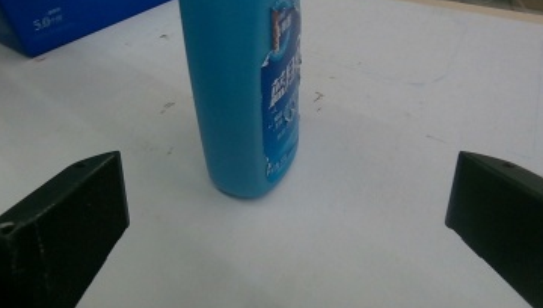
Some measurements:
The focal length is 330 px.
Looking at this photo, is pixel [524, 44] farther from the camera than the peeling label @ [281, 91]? Yes
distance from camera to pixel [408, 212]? Roughly 0.199 m
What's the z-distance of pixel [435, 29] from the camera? Roughly 0.376 m
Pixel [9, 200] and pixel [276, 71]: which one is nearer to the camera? Pixel [276, 71]
